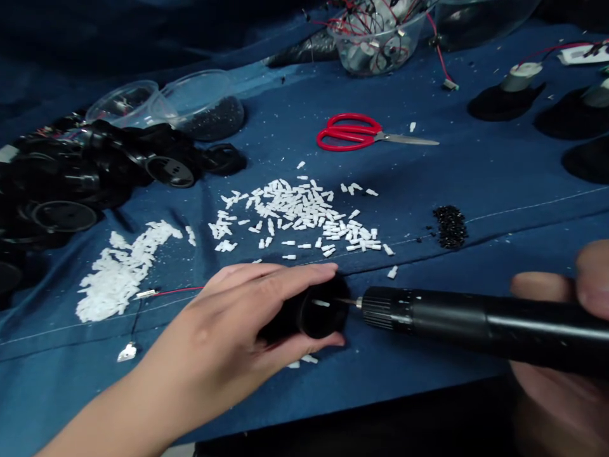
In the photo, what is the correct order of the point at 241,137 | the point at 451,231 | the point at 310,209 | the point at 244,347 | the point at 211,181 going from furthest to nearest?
the point at 241,137 > the point at 211,181 > the point at 310,209 > the point at 451,231 > the point at 244,347

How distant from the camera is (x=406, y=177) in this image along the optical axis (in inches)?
8.28

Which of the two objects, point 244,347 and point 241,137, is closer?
point 244,347

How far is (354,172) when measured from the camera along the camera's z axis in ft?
0.76

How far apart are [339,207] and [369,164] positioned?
81 mm

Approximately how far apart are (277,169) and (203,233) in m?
0.14

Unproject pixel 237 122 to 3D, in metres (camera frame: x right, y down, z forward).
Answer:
(-0.104, -0.219, 0.315)

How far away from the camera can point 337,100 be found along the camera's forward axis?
297 mm

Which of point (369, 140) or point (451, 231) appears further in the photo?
point (369, 140)

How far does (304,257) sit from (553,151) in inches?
11.24

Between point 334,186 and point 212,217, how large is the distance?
158mm

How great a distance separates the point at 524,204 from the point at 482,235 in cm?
6.0

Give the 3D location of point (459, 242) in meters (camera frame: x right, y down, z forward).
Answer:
(0.136, 0.017, 0.166)

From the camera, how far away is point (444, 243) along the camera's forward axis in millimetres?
171

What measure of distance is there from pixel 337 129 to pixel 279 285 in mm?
266

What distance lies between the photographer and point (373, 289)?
0.13m

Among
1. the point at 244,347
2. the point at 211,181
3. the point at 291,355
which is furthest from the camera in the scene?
the point at 211,181

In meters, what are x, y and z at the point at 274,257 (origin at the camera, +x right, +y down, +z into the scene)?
(-0.031, 0.041, 0.213)

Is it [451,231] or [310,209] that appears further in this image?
[310,209]

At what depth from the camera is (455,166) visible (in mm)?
201

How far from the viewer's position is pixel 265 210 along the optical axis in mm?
240

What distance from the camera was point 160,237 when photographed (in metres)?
0.27

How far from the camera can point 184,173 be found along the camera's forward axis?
28.3 cm
